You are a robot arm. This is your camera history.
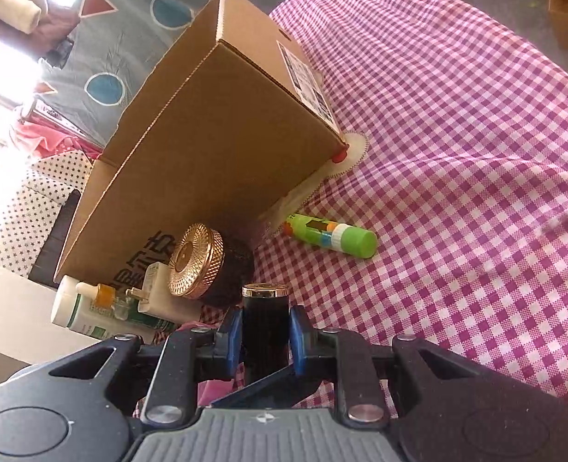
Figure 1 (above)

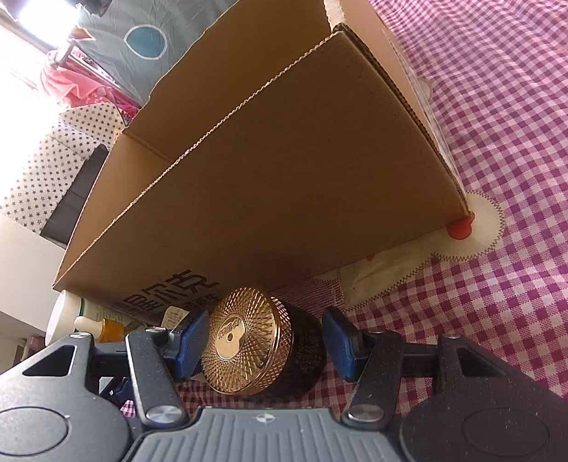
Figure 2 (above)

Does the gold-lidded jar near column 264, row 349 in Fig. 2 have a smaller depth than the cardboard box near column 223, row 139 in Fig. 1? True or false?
True
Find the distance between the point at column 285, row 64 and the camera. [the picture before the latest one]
8.9 inches
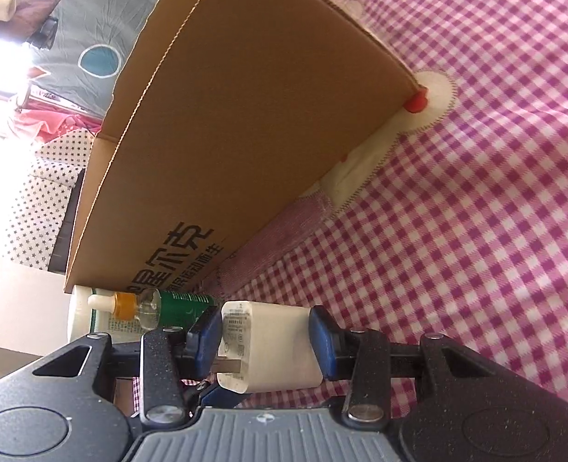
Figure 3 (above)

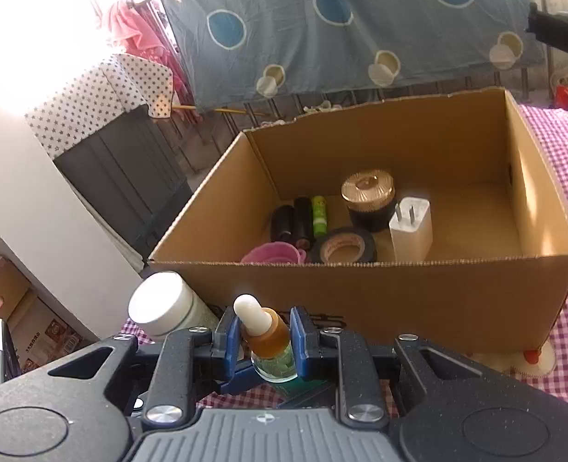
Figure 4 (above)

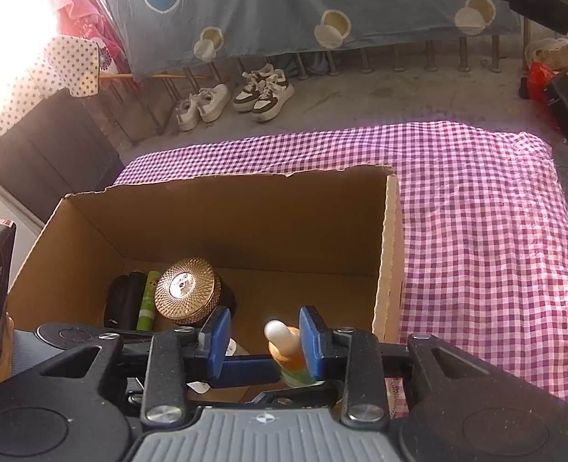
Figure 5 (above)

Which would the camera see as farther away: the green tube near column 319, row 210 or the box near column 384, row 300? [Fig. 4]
The green tube
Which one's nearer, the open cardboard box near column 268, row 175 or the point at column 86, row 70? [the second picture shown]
The open cardboard box near column 268, row 175
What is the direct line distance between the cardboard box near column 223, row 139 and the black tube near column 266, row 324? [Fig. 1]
4.8 inches
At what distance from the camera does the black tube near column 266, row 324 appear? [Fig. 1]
5.0 inches
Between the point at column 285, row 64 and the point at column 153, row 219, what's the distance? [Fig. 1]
5.9 inches
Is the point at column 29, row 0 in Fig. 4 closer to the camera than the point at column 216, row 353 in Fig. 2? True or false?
False
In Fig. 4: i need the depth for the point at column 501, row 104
10.3 inches
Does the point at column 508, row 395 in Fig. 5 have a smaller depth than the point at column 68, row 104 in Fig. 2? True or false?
True
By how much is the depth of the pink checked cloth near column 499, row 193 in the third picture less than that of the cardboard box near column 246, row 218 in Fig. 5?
4.8 inches
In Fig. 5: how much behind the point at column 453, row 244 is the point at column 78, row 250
1.9 inches
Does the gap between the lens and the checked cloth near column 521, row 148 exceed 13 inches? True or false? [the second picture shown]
False
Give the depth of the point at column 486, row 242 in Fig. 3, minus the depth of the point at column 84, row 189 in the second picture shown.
-38.0 inches
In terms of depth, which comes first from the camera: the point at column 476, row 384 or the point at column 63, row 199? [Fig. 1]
The point at column 476, row 384
